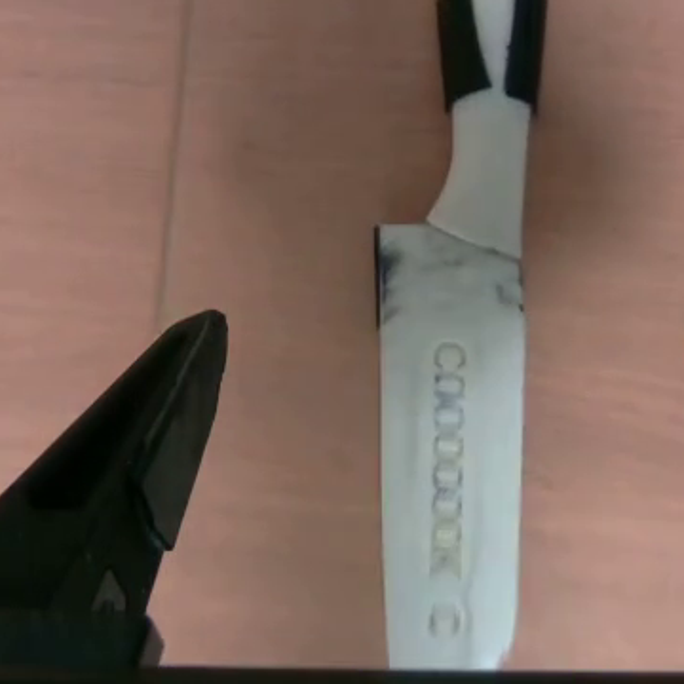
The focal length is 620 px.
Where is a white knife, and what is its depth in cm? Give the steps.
Location: (451, 314)
Edges: (380, 330), (524, 337)
Size in the image = √((524 − 380)² + (337 − 330)²) = 144 px
Actual size ≈ 4.7 cm
Distance = focal length × actual size / size in the image = 620 × 4.7 / 144 = 20.2 cm
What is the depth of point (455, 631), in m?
0.20
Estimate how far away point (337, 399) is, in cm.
21.0
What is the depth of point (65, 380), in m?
0.21
